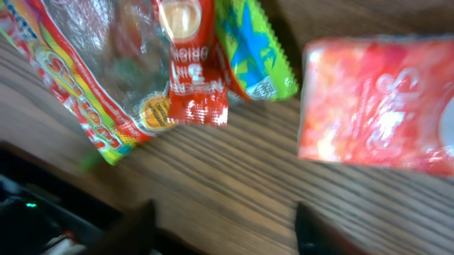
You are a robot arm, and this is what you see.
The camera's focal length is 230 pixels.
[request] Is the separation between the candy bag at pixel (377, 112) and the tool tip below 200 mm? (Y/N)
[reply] Y.
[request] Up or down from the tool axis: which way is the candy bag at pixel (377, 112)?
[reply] Up.
